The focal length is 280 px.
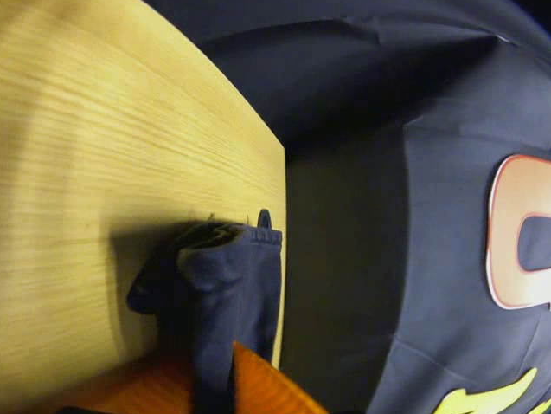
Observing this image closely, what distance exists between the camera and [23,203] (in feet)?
0.166

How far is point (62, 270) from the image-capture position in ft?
0.204

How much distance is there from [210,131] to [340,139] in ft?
0.945

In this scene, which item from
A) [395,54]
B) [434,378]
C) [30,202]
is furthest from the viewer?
[395,54]

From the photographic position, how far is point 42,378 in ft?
0.145

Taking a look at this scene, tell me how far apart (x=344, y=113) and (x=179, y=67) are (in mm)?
338

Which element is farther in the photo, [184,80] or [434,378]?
[434,378]

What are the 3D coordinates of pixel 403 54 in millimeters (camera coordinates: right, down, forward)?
(237, -307, 378)

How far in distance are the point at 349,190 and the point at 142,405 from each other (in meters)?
0.381

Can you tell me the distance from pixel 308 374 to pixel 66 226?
460 millimetres

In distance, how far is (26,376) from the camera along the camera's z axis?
0.039m

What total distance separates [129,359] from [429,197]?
395mm

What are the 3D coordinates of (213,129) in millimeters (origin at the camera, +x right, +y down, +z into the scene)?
(-39, -59, 175)

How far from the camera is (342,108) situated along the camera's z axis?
0.419 meters

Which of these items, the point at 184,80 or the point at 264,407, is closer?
the point at 264,407

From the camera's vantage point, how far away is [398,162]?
0.364m

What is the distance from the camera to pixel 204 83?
163 mm

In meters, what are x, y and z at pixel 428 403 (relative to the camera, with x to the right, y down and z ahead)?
(0.297, 0.367, 0.311)

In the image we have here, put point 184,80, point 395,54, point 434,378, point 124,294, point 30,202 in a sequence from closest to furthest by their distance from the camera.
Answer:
point 30,202
point 124,294
point 184,80
point 434,378
point 395,54

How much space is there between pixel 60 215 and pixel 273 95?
1.488ft

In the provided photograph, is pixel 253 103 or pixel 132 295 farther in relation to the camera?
pixel 253 103

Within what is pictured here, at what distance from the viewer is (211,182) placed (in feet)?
0.561

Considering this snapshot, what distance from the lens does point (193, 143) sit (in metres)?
0.148
